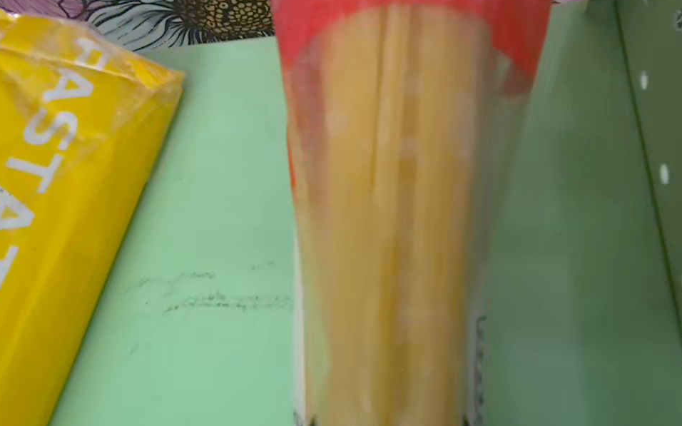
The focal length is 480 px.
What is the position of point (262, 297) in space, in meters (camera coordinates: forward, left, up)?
(0.180, 0.027, -0.027)

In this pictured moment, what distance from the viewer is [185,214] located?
0.20 metres

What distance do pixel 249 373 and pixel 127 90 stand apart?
0.11m

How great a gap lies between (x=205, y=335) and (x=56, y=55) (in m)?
0.12

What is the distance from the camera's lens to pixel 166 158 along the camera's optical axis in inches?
8.11

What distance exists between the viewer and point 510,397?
0.15 metres

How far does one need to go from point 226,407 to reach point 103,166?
3.67 inches

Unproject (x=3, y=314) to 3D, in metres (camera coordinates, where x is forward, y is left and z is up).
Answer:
(0.174, 0.109, -0.029)

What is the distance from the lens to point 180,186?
7.90 inches

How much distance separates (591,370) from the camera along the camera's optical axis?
0.15 m

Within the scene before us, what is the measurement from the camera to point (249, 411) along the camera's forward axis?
0.561 feet

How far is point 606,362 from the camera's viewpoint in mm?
146

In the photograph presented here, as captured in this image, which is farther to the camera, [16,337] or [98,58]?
[98,58]

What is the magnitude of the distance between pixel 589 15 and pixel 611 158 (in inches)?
2.13

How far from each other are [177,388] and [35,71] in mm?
125

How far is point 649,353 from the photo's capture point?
0.470 ft

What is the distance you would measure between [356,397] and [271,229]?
122mm

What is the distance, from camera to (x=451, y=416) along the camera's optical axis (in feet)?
0.22

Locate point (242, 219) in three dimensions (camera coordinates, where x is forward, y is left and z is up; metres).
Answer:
(0.190, 0.036, -0.001)
